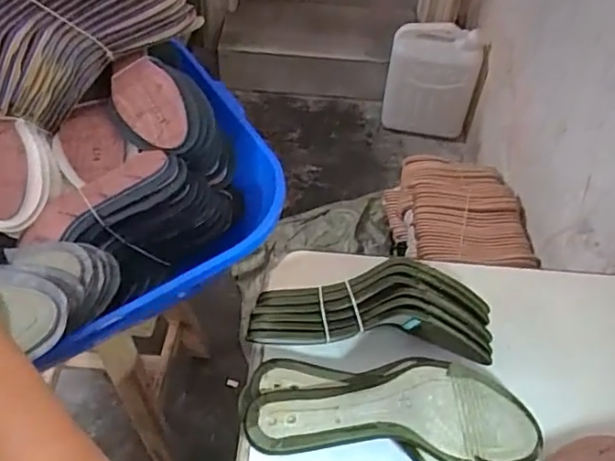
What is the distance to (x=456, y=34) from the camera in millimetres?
1713

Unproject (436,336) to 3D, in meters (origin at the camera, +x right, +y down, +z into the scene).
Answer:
(0.122, 0.101, 0.558)

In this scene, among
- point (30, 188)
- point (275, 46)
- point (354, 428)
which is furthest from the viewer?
point (275, 46)

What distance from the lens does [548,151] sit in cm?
128.4

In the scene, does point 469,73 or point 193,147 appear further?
point 469,73

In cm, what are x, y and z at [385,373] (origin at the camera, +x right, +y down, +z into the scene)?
(7.2, 13.2, 54.2)

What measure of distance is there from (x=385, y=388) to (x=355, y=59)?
1593 mm

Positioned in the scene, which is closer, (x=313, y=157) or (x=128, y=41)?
(x=128, y=41)

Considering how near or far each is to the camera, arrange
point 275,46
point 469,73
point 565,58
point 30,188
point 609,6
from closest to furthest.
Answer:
point 30,188 → point 609,6 → point 565,58 → point 469,73 → point 275,46

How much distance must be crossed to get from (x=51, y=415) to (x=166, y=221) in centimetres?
49.0

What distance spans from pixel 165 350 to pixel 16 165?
0.580m

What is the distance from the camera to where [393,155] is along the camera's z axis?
6.577 ft

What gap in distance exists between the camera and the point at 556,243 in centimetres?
115.7

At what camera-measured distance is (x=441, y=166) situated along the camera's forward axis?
148.6 cm

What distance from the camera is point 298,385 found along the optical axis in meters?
0.550

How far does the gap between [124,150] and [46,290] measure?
0.219 meters

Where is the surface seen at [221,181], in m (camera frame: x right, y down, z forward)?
(-0.122, -0.069, 0.829)

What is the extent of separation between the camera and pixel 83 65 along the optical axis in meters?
0.749

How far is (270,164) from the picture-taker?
0.794m

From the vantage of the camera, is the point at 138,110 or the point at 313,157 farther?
the point at 313,157

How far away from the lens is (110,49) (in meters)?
0.763

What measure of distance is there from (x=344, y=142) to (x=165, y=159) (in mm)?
1230

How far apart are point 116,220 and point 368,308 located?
324 mm
